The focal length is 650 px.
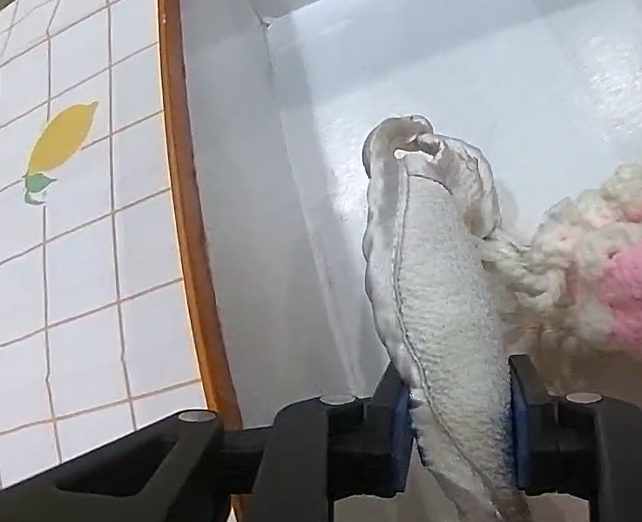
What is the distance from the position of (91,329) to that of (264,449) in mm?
230

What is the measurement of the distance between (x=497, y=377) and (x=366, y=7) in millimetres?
232

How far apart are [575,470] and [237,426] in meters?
0.075

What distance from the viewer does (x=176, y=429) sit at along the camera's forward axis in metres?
0.099

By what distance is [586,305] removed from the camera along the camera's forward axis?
0.168m

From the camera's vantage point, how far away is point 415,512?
0.221 m

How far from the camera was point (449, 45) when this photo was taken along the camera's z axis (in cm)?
28.0

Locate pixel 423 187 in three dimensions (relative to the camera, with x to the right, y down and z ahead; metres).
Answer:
(0.023, -0.016, 0.142)

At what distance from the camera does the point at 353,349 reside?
25.2 cm

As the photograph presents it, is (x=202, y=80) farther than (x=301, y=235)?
No

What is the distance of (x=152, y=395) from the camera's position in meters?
0.282

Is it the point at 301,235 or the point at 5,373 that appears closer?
the point at 301,235

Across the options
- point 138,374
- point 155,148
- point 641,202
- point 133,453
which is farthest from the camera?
point 155,148

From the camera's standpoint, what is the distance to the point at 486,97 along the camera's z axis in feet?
0.874

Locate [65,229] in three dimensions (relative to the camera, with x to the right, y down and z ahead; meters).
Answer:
(-0.138, -0.015, 0.330)

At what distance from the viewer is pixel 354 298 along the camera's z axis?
10.17 inches

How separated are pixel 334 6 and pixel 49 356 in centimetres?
22.6

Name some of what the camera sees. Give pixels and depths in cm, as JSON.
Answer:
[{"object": "white fabric drawstring pouch", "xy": [440, 323], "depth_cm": 12.7}]
